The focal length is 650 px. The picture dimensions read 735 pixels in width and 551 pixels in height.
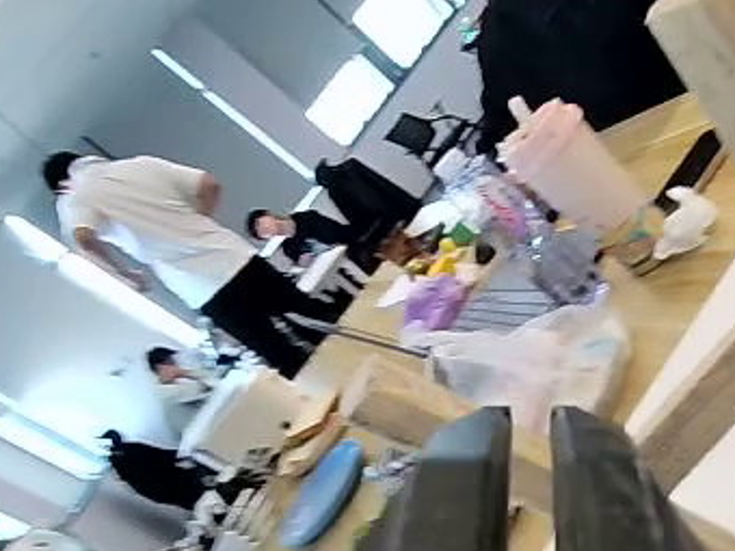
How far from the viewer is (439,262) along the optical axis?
921 millimetres

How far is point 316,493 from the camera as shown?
746mm

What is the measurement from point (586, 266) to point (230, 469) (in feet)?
2.22

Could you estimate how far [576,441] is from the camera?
7.3 cm

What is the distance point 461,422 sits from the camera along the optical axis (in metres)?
0.09

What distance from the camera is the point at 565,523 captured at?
0.06 metres

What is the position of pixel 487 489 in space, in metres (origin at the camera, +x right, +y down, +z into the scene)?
(0.013, 0.024, 0.070)

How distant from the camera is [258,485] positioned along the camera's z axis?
0.95 metres

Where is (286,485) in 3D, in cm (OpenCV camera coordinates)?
(-10.8, 28.2, 89.4)

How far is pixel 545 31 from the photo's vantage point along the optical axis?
0.90m

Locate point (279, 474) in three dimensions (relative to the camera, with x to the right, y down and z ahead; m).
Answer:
(-0.120, 0.277, 0.927)

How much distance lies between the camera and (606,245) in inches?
21.37

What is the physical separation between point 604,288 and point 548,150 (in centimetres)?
12.4

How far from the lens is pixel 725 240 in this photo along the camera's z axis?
1.442 ft

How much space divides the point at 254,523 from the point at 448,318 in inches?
15.49
